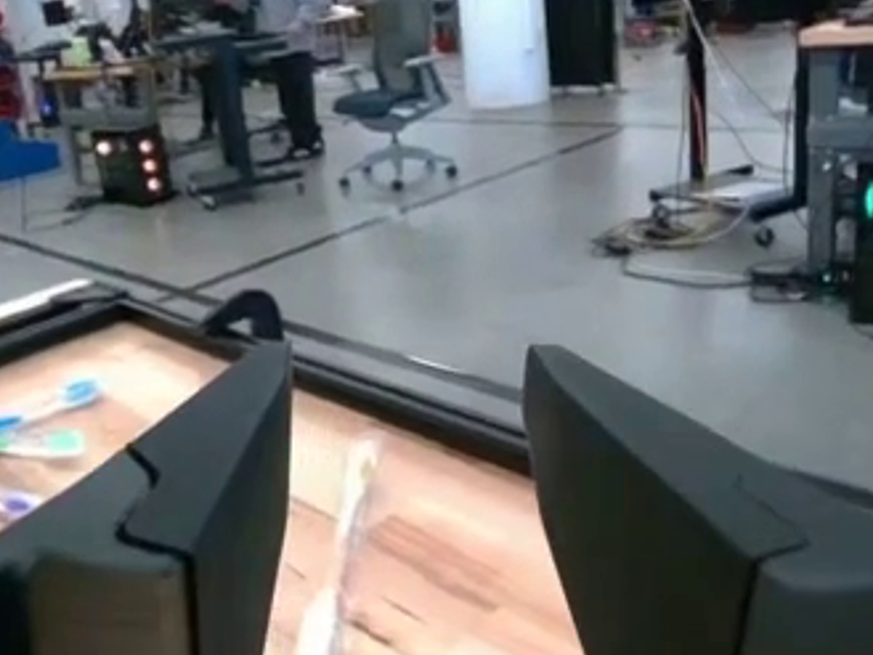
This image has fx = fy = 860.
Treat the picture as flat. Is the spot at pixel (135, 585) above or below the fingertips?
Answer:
below
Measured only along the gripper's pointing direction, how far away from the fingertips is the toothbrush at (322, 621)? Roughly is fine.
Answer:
~21 cm
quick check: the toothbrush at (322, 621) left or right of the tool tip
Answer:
left
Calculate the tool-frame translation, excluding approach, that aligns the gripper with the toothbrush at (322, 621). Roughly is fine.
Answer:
left: 1 cm and down: 25 cm
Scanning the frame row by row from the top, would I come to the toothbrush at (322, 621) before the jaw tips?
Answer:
no
